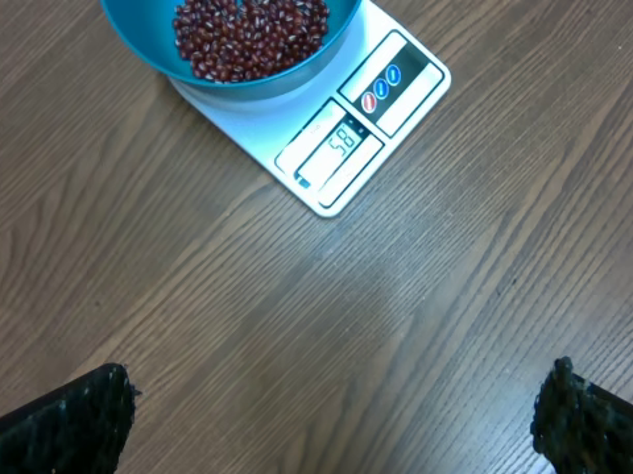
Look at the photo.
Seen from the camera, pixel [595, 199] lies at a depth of 321 mm.
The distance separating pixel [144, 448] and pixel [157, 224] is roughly 172 mm.
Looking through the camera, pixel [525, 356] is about 314 mm away.
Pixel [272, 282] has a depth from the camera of 336 mm.
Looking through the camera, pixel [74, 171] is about 360 mm away.
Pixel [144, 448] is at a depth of 332 mm.
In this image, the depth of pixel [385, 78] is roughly 325 mm.
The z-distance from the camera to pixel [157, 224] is 349 mm.
